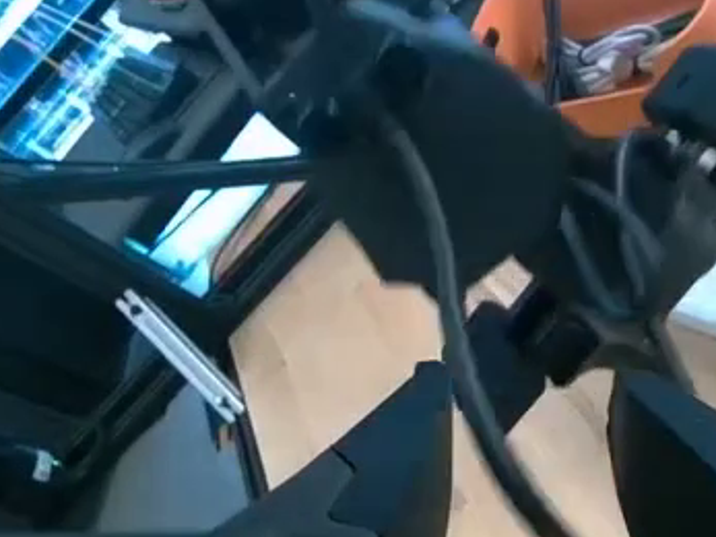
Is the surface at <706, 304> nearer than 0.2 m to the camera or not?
no
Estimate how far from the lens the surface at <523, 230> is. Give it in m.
I'd say 0.191 m.
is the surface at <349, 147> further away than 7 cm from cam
yes
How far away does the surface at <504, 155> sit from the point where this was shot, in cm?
Maybe 18.2 cm.
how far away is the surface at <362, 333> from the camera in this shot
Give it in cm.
Close to 54.2 cm.
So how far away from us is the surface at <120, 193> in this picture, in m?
The camera is 0.612 m from the surface at <120, 193>.
